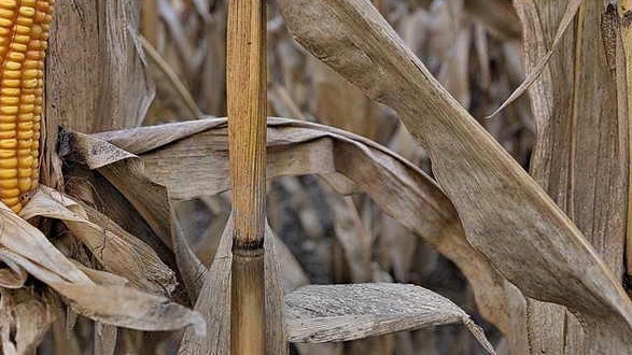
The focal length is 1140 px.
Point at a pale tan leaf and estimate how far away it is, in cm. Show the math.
Pixel: (327, 159)
Edges: (72, 133), (521, 298)
Size in pixels = √((521 − 72)² + (298 − 133)²) = 478 px
Actual size ≈ 28.6 cm
Depth = focal length × actual size ÷ size in pixels = 1140 × 28.6 ÷ 478 = 68.2 cm
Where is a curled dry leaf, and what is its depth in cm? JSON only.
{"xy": [79, 278], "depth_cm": 49.9}
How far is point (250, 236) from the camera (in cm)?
56.8
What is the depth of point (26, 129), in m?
0.534
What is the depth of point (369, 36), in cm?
54.3
